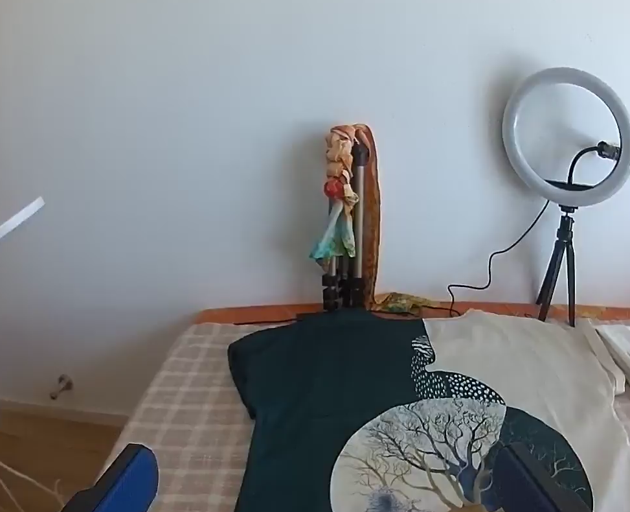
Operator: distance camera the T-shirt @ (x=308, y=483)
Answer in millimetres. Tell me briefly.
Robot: Measured from the camera, the T-shirt @ (x=308, y=483) is 337 millimetres away.
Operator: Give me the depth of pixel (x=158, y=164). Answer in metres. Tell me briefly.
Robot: The depth of pixel (x=158, y=164) is 0.666 metres.
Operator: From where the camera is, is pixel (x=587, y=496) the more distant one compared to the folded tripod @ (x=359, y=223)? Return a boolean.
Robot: False
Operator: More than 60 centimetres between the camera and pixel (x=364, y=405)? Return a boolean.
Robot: False
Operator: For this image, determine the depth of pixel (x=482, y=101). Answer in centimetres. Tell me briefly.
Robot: The camera sees pixel (x=482, y=101) at a depth of 60.0 centimetres.
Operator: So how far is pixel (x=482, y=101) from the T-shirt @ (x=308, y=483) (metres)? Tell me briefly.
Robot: Pixel (x=482, y=101) and the T-shirt @ (x=308, y=483) are 0.622 metres apart.
